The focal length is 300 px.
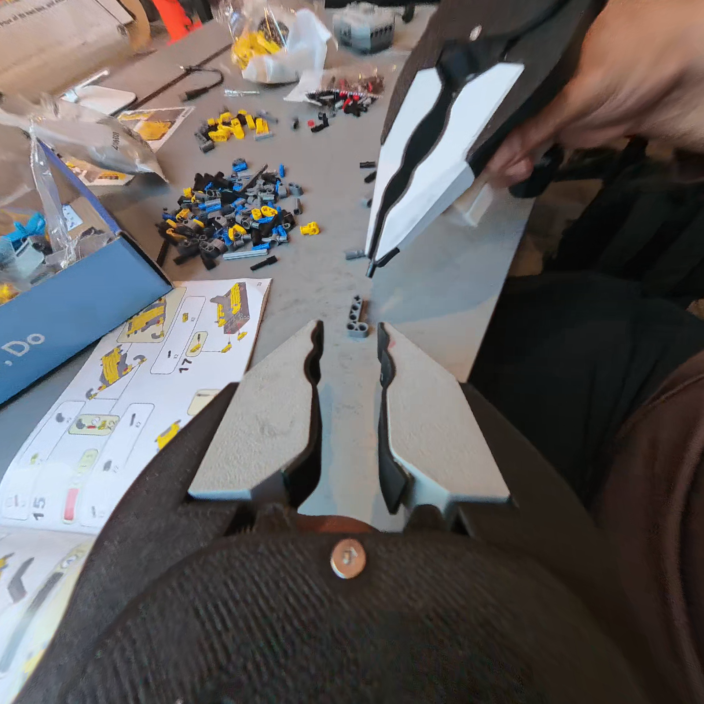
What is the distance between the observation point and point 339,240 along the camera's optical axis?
25.4 cm

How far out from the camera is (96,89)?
506 mm

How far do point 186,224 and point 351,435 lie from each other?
247mm

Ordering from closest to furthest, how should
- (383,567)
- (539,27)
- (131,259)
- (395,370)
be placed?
(383,567) → (395,370) → (539,27) → (131,259)

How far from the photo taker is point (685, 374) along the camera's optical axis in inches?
9.31

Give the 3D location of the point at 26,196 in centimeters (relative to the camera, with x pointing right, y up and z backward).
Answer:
(-25.6, 12.3, -23.3)

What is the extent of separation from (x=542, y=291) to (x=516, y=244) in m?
0.11

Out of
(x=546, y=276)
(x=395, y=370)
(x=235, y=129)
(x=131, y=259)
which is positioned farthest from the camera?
(x=235, y=129)

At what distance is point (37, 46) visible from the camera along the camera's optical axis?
1.144ft

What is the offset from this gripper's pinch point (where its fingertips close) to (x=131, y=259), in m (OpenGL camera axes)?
(-0.156, 0.051, -0.058)

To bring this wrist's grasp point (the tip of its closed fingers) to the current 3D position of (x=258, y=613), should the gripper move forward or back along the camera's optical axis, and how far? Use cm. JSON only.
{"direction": "back", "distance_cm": 10.8}

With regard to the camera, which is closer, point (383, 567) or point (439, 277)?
point (383, 567)

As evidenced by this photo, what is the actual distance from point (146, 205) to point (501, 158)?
0.35m

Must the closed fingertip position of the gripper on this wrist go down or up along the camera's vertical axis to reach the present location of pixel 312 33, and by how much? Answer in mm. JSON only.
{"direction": "up", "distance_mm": 418}

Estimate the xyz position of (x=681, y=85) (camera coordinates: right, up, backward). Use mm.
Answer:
(174, 141, -156)

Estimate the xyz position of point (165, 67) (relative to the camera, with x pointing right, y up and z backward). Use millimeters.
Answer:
(-337, 514, -533)

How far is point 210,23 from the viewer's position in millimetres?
638

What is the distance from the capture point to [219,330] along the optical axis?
22.0 cm

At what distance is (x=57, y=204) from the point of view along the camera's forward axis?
201 mm

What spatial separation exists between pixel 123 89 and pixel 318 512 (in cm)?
73.4

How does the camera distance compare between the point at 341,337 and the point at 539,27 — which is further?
the point at 341,337

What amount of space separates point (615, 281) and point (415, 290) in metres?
0.24

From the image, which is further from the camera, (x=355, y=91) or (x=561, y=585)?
(x=355, y=91)

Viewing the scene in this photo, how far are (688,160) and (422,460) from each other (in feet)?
0.98

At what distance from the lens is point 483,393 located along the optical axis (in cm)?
28.8

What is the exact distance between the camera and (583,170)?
3.301 ft

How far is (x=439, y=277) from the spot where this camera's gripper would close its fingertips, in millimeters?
104
